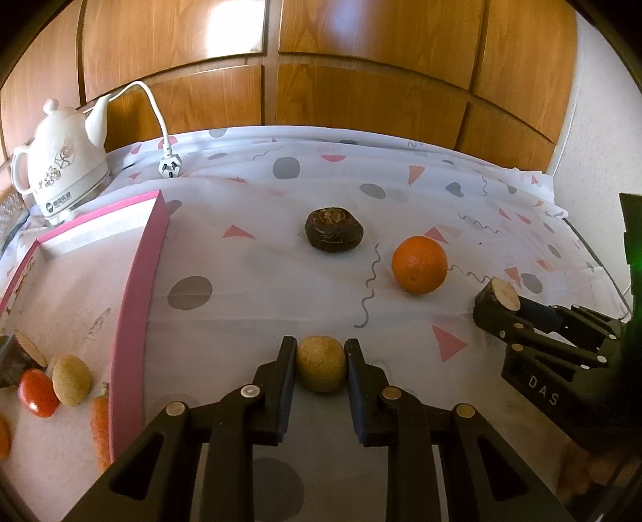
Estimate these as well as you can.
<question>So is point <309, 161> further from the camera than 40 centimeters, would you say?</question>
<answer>No.</answer>
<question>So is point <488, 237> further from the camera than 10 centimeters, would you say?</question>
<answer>Yes.</answer>
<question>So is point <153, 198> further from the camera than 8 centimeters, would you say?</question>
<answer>Yes.</answer>
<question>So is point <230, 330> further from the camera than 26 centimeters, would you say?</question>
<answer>No.</answer>
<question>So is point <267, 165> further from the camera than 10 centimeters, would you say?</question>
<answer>Yes.</answer>
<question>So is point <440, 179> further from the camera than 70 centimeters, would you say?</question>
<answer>No.</answer>
